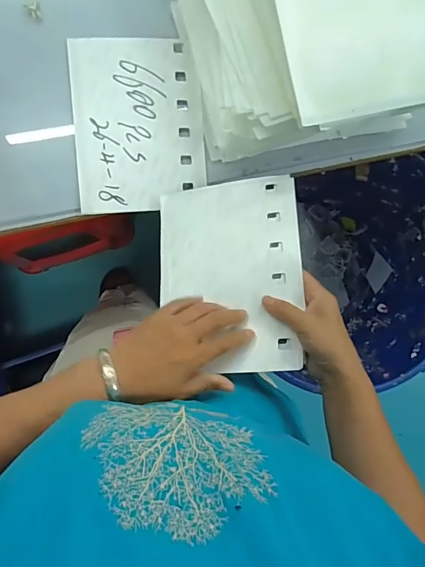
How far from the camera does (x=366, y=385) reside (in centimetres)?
40.0

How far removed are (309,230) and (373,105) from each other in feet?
2.693

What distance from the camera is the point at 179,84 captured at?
536mm

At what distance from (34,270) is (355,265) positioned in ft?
3.113

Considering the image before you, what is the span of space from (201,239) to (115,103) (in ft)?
0.726

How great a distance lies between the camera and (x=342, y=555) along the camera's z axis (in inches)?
9.40

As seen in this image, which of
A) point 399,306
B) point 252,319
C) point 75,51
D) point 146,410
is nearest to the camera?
point 146,410

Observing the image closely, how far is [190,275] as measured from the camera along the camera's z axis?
48.6 centimetres

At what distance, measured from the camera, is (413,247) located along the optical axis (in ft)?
3.162

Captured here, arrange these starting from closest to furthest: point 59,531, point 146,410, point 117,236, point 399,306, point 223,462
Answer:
point 59,531, point 223,462, point 146,410, point 399,306, point 117,236

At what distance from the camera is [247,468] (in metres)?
0.286

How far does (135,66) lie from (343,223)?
33.16 inches

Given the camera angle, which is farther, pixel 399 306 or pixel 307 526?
pixel 399 306

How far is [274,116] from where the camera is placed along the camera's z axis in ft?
1.421

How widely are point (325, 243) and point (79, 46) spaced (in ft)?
3.009

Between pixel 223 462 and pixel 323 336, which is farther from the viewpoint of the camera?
pixel 323 336

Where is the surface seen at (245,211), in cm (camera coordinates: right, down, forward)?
(4.0, -8.7, 48.3)

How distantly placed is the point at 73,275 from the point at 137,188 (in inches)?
30.32

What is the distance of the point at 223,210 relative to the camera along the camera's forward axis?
491 mm

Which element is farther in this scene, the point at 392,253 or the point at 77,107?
the point at 392,253

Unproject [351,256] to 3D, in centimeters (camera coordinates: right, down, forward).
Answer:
(42.3, -8.1, 121.0)

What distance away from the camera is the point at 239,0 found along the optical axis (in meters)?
0.427

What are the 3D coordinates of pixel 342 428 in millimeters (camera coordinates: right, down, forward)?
(134, 149, 409)
